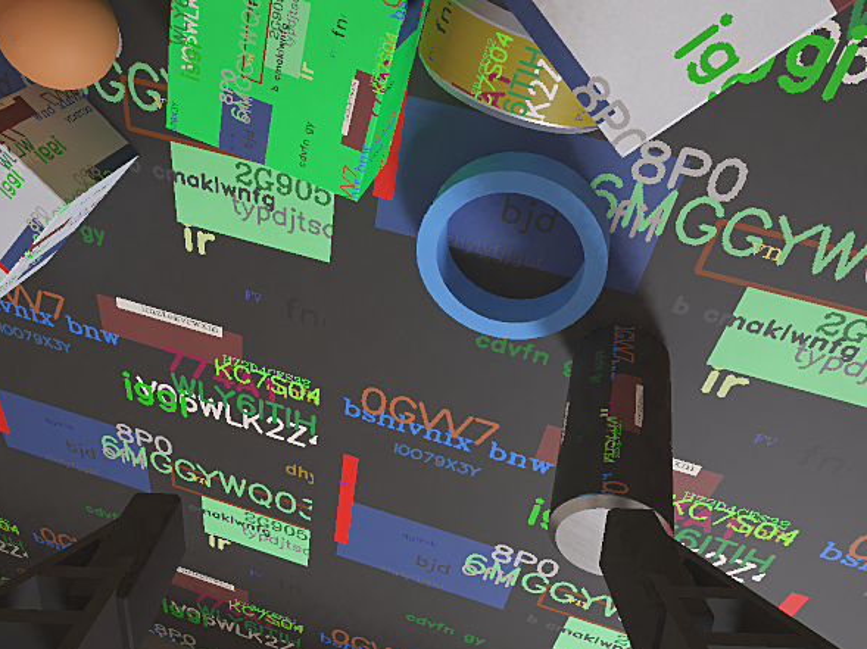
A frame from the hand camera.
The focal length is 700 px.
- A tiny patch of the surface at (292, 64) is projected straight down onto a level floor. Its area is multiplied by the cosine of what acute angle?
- About 0 deg
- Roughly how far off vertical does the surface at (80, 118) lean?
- About 0 deg
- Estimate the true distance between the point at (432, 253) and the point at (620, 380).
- About 11.5 cm
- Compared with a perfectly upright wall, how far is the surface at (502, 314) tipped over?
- About 1 deg
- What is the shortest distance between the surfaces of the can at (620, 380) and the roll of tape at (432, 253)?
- About 2.0 cm
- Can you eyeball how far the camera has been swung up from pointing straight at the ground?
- About 38 deg
